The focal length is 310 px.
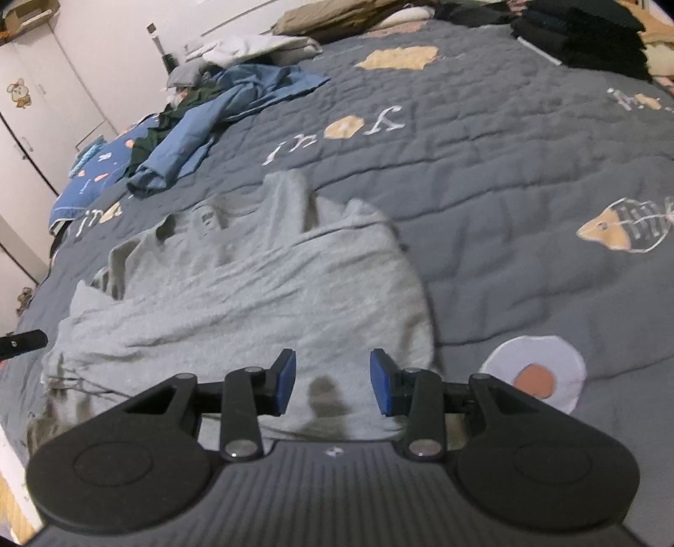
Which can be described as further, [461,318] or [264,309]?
[264,309]

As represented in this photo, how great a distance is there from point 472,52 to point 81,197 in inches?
46.81

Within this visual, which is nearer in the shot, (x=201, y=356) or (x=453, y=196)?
(x=201, y=356)

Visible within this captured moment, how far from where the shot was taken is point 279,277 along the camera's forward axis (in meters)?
0.22

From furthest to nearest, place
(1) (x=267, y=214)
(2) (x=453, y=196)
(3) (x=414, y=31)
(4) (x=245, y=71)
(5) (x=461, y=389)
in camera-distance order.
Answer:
1. (3) (x=414, y=31)
2. (4) (x=245, y=71)
3. (1) (x=267, y=214)
4. (2) (x=453, y=196)
5. (5) (x=461, y=389)

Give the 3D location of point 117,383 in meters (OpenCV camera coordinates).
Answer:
(-0.198, 0.093, 0.226)

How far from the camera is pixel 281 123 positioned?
1.611ft

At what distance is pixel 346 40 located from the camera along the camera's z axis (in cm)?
93.0

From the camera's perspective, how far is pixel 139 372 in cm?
22.5

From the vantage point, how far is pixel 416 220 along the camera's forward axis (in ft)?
0.82

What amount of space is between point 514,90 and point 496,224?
29.9 cm

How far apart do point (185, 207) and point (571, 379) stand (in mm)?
469

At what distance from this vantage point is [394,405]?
9.0cm

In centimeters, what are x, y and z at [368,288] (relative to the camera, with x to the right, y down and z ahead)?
(2.1, 0.4, 18.7)

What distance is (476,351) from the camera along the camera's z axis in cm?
17.1

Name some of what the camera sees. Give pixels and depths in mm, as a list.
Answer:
- grey quilted bedspread (505, 168): 249 mm
- grey T-shirt (252, 294): 225 mm

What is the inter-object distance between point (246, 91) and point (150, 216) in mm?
365

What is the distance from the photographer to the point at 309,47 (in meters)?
0.84
